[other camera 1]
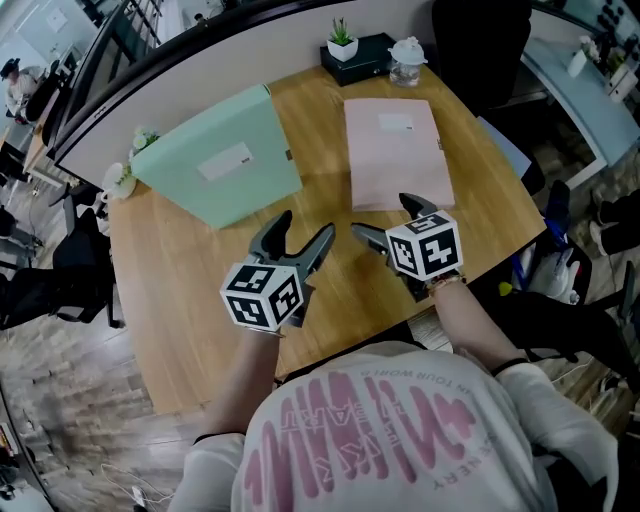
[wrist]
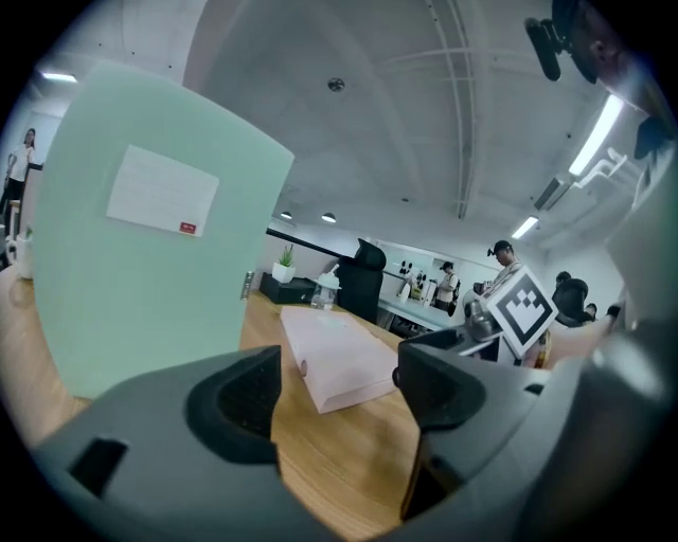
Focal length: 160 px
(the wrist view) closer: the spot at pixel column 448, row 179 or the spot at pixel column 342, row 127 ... the spot at pixel column 342, row 127
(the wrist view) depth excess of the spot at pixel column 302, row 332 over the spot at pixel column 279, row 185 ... 0.6 feet
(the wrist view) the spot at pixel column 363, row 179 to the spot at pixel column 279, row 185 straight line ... 15.4 feet
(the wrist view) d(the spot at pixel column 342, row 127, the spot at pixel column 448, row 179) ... 8.6 feet
